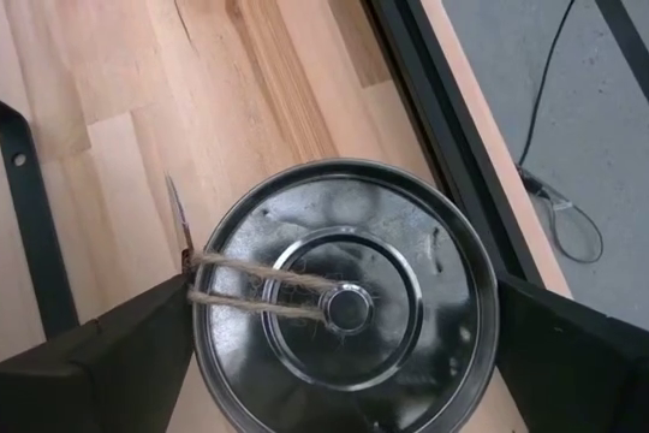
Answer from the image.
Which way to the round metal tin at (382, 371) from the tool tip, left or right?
Right, as far as I can tell.
